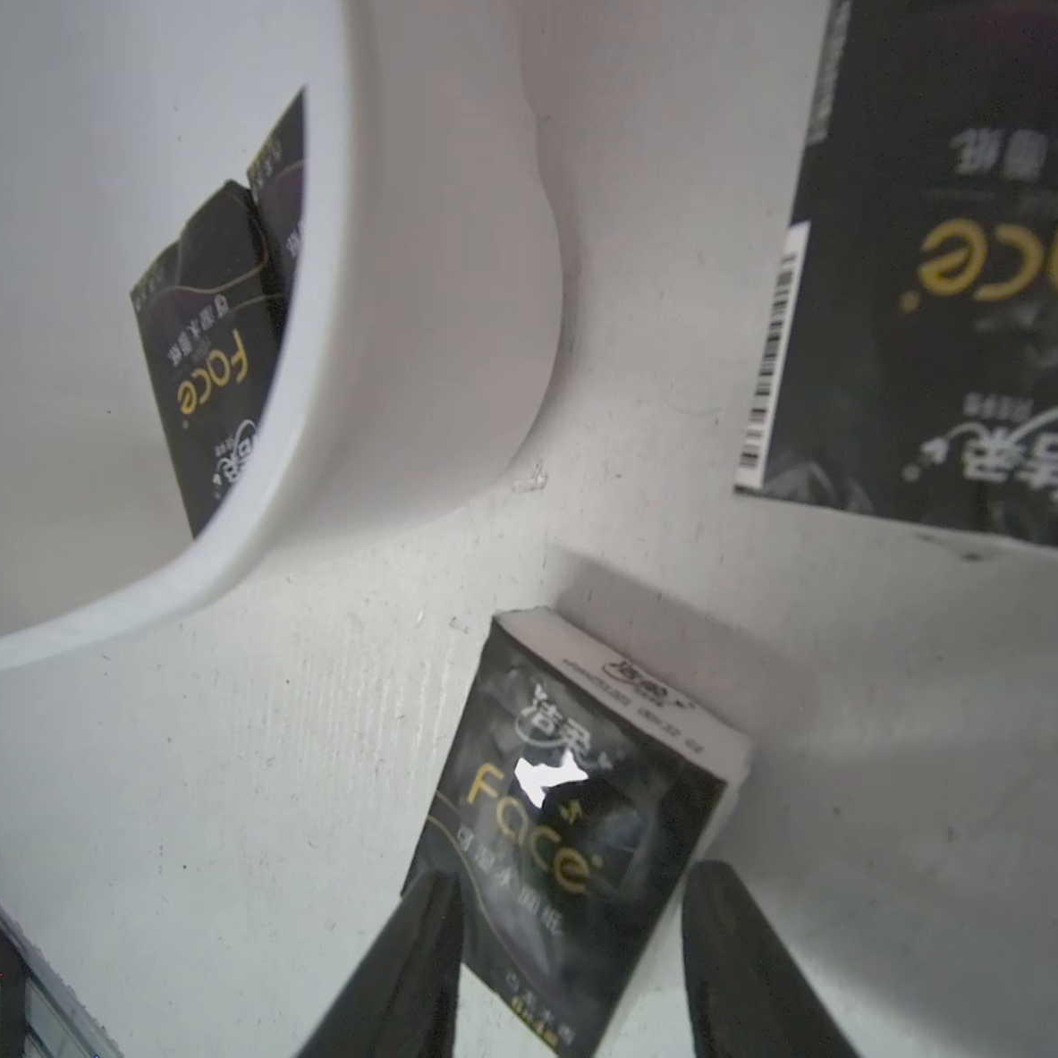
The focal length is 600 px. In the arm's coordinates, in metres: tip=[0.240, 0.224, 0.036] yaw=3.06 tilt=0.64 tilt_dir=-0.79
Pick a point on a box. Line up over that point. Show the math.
Box: pixel (594, 776)
Where the gripper would land: (550, 879)
Error right in the picture ≈ 0.008 m
Error up in the picture ≈ 0.017 m
Picture right, in the arm's axes = (cos(yaw), sin(yaw)) = (cos(3.06), sin(3.06)) = (-0.997, 0.082)
Picture up, in the arm's axes = (-sin(yaw), cos(yaw)) = (-0.082, -0.997)
Move = error right × picture right + error up × picture up = 0.008 × (-0.997, 0.082) + 0.017 × (-0.082, -0.997) = (-0.009, -0.016) m
Goal = tip + move = (0.240, 0.224) + (-0.009, -0.016) = (0.231, 0.208) m
Distance to move = √((-0.009)² + (-0.016)²) = 0.018 m
Lined up before the move (within 0.02 m)? 0.018 < 0.02, so yes
